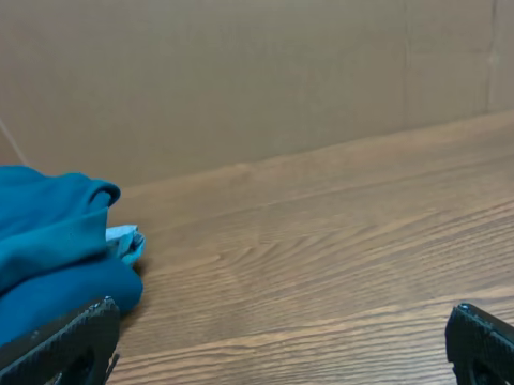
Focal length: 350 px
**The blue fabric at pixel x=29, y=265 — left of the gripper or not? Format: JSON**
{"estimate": true}

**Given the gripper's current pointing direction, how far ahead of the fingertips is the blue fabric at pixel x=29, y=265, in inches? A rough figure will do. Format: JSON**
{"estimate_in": 5}

